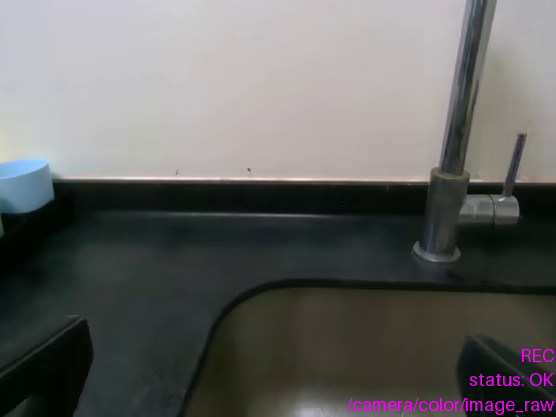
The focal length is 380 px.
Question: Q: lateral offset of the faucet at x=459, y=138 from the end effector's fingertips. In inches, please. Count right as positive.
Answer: 6.8

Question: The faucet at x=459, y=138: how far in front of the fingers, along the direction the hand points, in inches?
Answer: 11.3

